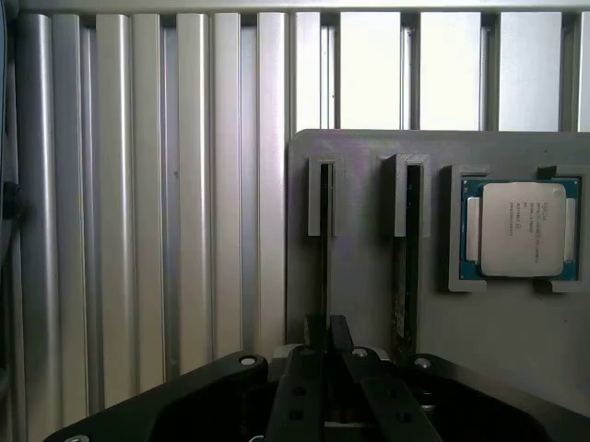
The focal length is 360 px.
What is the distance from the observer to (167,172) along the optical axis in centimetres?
18.3

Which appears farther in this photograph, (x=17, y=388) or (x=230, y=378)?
(x=17, y=388)

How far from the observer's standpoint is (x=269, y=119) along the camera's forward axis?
180mm

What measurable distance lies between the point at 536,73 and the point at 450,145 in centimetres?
5.9

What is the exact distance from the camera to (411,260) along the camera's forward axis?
0.499 feet

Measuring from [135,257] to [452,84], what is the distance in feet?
0.593

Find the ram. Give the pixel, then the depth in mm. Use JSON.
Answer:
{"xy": [324, 239], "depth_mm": 159}

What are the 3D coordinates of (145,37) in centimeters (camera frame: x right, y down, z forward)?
(-7.4, -9.4, 17.9)

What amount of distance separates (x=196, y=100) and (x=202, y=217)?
0.059 meters

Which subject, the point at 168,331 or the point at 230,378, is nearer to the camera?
the point at 230,378

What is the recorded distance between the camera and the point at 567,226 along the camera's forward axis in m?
0.161

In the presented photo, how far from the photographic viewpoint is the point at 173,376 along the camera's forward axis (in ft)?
0.610

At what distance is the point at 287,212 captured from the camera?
181mm

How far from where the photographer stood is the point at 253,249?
18.4cm

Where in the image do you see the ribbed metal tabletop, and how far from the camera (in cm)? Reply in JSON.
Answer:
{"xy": [184, 184], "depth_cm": 18.2}

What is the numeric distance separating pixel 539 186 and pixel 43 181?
0.775ft

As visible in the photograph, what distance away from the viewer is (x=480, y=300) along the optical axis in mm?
175

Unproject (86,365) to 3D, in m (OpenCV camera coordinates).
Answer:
(-0.107, 0.072, 0.185)

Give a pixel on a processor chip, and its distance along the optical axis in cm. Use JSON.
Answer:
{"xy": [522, 227], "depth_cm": 15.9}

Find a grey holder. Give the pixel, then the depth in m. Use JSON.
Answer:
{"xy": [363, 267], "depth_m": 0.175}

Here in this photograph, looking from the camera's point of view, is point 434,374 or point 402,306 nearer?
point 434,374
